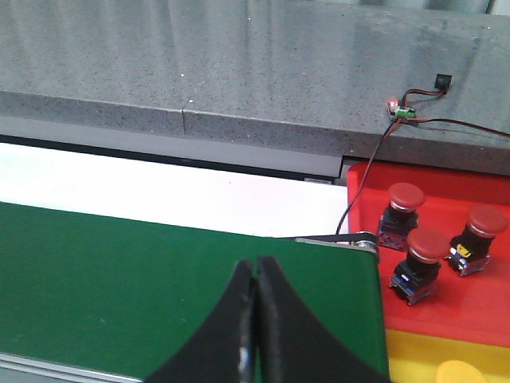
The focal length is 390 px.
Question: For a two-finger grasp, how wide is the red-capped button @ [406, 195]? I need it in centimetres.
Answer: 3.5 cm

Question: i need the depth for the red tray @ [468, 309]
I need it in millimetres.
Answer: 398 mm

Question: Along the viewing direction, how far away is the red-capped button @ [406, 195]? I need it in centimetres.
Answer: 41.9 cm

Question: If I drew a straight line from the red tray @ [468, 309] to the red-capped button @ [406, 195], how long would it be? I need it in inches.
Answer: 5.0 in

